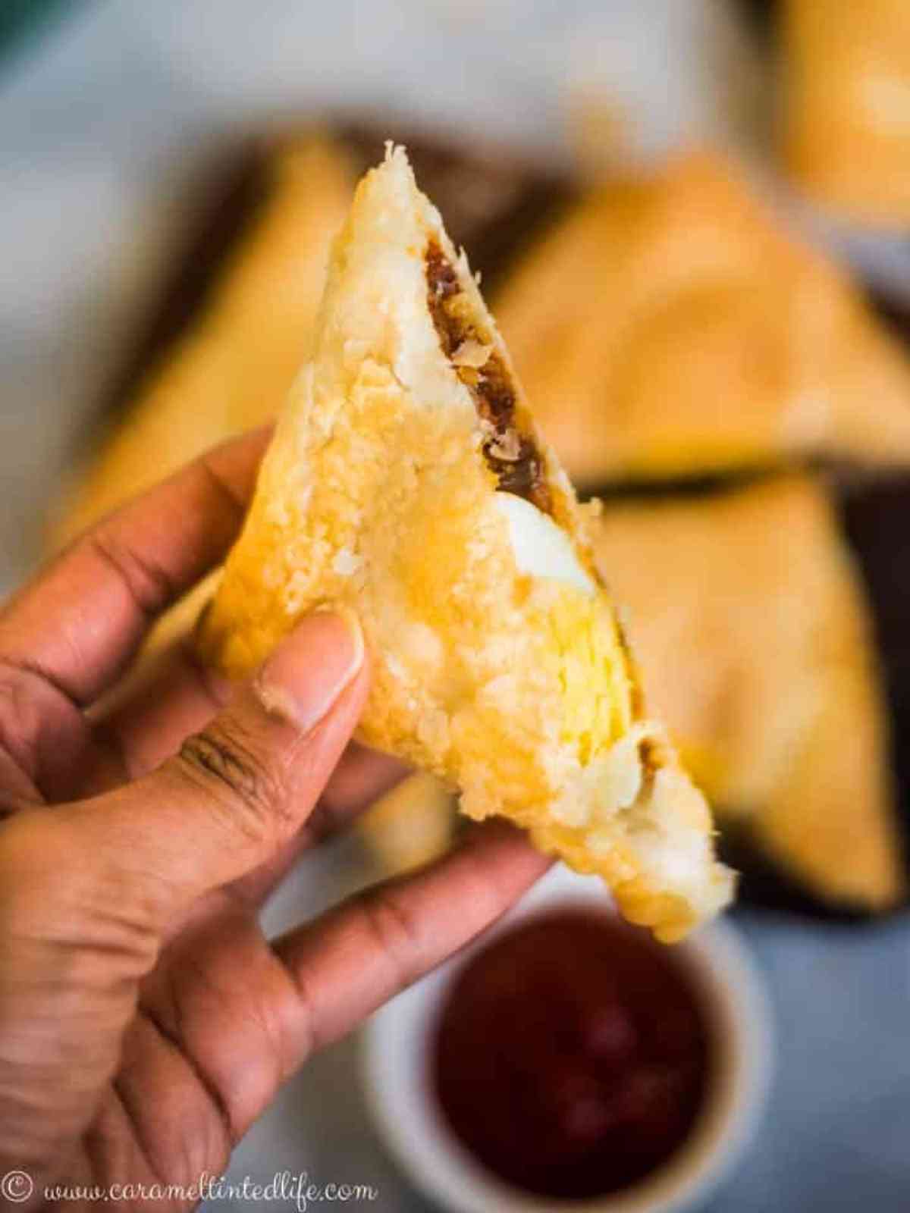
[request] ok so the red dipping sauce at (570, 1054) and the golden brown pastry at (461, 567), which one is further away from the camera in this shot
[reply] red dipping sauce
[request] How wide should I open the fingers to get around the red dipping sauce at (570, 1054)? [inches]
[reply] 2.1
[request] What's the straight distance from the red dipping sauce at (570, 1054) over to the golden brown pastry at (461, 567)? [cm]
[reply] 12.1
